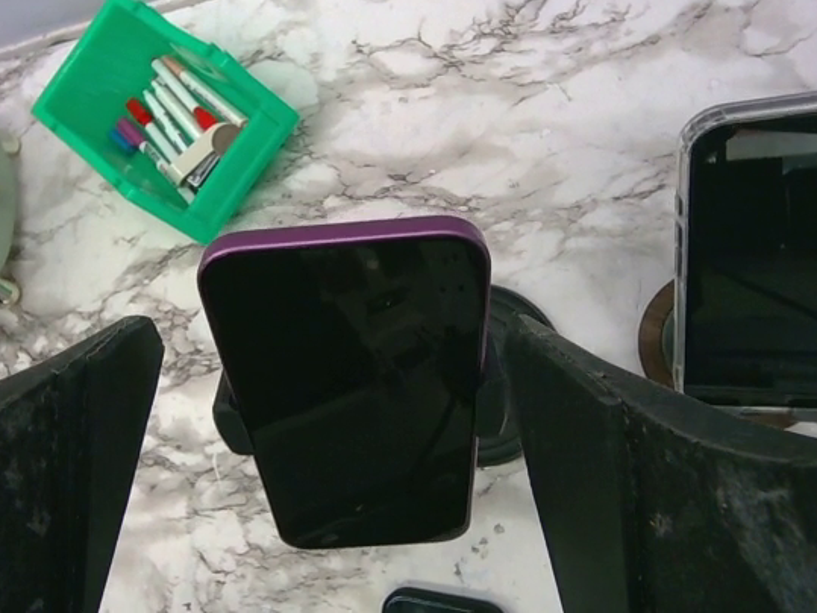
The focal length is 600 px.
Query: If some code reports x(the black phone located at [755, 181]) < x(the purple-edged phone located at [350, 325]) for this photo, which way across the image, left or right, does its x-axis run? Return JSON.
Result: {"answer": "left"}
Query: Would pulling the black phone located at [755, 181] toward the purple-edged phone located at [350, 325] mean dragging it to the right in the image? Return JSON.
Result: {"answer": "no"}
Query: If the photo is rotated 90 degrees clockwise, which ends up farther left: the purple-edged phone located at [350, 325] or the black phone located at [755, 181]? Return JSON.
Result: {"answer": "the purple-edged phone"}
